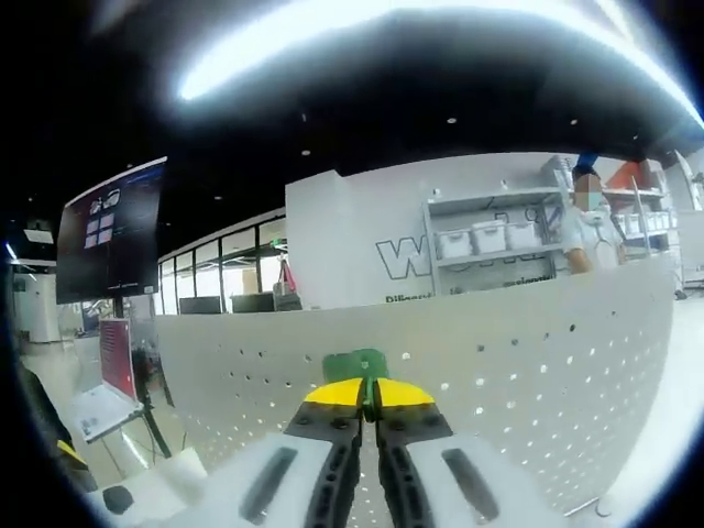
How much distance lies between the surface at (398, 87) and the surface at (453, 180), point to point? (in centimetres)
about 132.5cm
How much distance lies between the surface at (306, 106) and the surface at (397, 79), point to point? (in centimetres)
about 85.9cm
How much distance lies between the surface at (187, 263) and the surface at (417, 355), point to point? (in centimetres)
about 606.8cm
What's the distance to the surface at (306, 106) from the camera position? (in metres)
about 1.708m
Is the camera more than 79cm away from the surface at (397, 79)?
yes
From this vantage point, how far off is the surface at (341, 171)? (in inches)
about 112.0in
